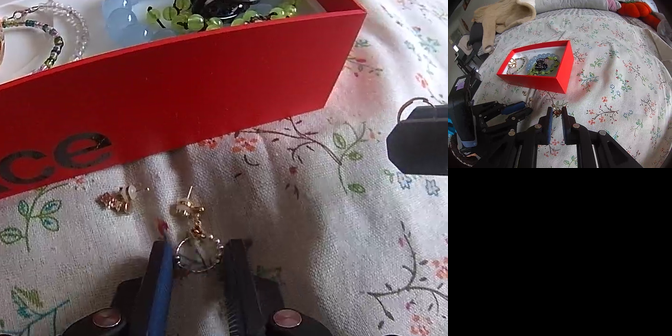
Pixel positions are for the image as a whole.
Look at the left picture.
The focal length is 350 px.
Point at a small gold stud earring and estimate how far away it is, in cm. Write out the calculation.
Location: (119, 201)
Endpoints: (104, 208), (136, 196)
Span in the image = √((136 − 104)² + (208 − 196)²) = 34 px
True span ≈ 1.3 cm
Depth = focal length × true span / span in the image = 350 × 1.3 / 34 = 13.4 cm
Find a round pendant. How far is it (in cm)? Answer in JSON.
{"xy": [196, 240], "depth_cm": 12.3}
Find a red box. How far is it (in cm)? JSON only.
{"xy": [126, 103], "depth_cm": 10.8}
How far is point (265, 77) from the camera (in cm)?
12.2
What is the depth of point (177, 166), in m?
0.139
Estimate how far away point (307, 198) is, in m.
0.127
